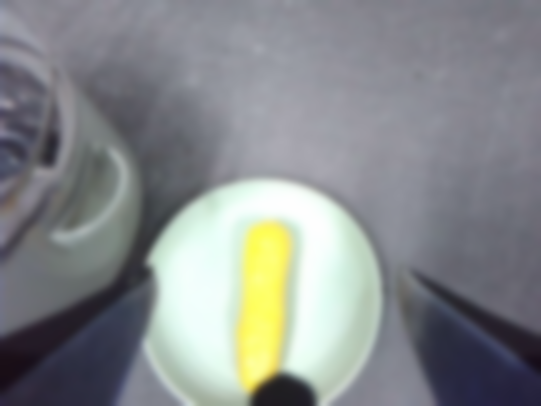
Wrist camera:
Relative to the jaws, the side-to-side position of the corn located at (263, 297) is ten millimetres to the left.
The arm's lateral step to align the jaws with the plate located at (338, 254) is fifty-five millimetres to the right.
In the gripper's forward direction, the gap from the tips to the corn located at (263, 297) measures one hundred thirty-six millimetres.
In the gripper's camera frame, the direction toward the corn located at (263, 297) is down.
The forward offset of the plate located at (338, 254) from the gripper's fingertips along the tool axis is one hundred eighty-five millimetres.
